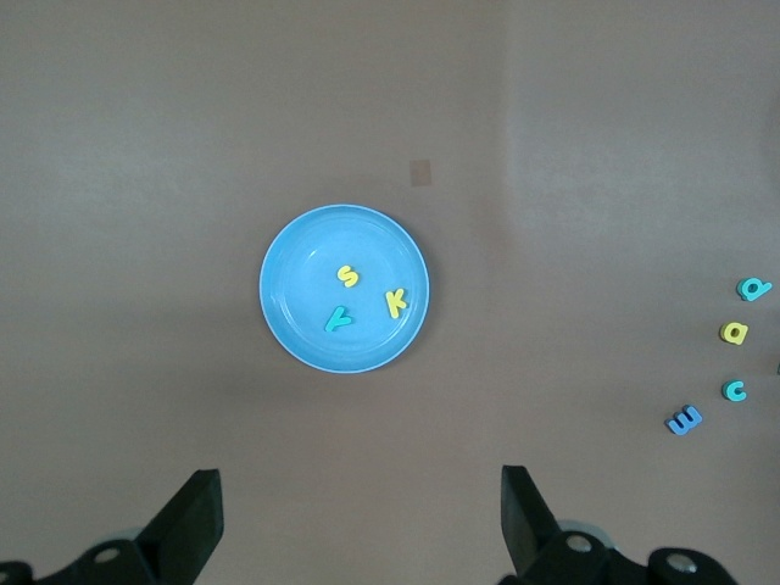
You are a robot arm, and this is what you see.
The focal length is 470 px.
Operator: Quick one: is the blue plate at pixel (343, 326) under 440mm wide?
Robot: Yes
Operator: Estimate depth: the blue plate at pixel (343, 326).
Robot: 57.4cm
